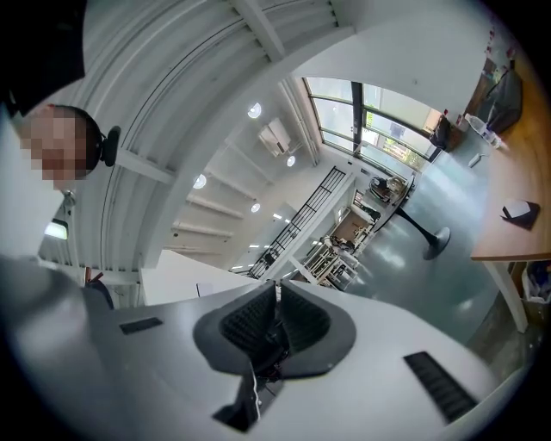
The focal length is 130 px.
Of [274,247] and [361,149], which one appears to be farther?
[274,247]

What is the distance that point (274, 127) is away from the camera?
179.10 inches

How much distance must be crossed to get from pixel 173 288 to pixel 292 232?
5793mm

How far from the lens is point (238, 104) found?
1.082 metres

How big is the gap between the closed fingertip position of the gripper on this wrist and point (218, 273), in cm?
393.0

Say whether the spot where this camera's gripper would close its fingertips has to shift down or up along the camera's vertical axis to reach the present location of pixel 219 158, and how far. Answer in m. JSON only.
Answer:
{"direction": "up", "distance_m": 2.172}

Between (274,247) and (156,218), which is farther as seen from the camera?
(274,247)

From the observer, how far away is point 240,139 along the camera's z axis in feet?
14.181

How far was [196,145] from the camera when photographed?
3.692 ft

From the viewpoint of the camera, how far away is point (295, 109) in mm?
3957

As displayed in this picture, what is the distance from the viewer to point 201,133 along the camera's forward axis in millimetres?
1113

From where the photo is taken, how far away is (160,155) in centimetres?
108.6

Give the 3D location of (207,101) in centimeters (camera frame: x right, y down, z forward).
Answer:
(-72.9, -122.7, 103.8)

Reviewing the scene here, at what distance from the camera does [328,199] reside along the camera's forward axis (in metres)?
6.075

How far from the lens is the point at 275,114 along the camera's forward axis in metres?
4.282

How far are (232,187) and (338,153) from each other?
5.065 metres

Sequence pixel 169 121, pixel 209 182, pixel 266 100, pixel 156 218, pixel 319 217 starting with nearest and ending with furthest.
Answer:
pixel 169 121, pixel 156 218, pixel 266 100, pixel 209 182, pixel 319 217

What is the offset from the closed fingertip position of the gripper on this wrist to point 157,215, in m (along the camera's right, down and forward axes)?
(-1.414, -0.043, 1.165)

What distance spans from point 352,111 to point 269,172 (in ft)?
14.278

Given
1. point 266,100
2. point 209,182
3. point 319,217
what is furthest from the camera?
point 319,217

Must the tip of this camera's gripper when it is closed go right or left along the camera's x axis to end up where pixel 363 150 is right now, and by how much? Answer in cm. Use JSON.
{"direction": "right", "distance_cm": 348.9}

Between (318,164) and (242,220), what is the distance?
540.3cm

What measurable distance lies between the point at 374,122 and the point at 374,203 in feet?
11.580

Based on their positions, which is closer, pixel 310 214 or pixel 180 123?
pixel 180 123

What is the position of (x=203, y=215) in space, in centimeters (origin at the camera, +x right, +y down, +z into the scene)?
(-348.1, 4.0, 590.6)

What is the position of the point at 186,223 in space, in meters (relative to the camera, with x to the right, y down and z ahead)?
(-4.186, 0.407, 5.474)

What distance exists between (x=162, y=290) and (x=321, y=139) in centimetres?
740.0
